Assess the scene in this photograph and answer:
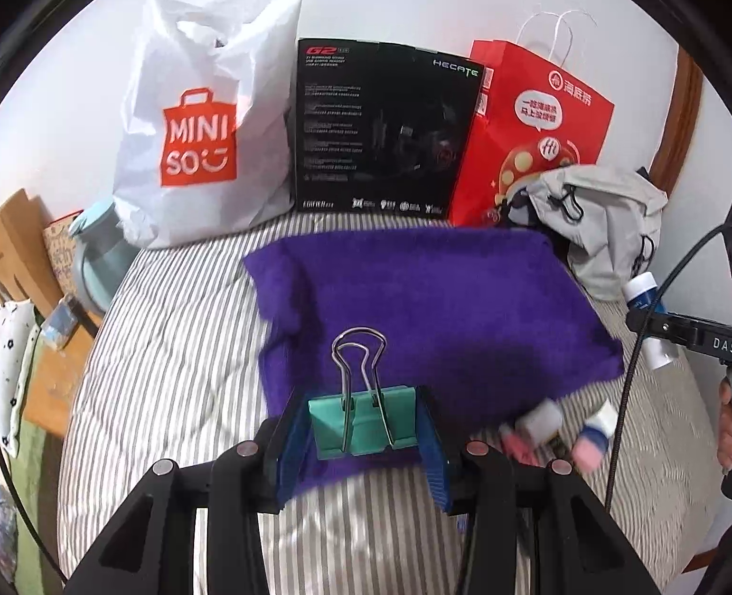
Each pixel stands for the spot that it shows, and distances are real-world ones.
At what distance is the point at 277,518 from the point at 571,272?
1.539 ft

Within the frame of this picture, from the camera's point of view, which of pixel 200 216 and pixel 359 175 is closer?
pixel 200 216

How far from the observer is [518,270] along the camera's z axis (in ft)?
1.09

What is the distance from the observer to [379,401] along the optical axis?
10.6 cm

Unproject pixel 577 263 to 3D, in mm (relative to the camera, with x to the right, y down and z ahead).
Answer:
(301, -54, 334)

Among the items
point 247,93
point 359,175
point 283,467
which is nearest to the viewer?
point 283,467

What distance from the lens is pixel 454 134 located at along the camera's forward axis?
1.005 feet

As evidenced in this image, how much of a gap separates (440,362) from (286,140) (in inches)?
11.38

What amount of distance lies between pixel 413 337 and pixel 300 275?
117 millimetres

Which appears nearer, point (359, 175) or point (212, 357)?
point (212, 357)

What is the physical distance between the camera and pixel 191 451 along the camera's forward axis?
16.5 centimetres

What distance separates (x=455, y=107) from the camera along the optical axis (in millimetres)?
279

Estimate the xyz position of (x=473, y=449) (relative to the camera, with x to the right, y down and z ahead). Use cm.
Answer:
(3.0, 4.2, 6.9)

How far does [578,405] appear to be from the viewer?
0.22 metres

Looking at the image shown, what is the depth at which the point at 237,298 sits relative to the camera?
27.1cm

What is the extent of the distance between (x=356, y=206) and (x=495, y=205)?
19.1cm

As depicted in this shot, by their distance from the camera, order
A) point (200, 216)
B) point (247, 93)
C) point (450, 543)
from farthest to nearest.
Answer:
point (200, 216) → point (247, 93) → point (450, 543)

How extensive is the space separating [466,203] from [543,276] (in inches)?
5.56

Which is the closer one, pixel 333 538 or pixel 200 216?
pixel 333 538

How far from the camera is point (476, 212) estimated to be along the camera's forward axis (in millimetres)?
371

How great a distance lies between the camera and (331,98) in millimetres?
266

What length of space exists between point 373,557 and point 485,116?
43.2 cm

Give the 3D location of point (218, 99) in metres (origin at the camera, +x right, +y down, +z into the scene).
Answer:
(-0.135, -0.188, 0.199)
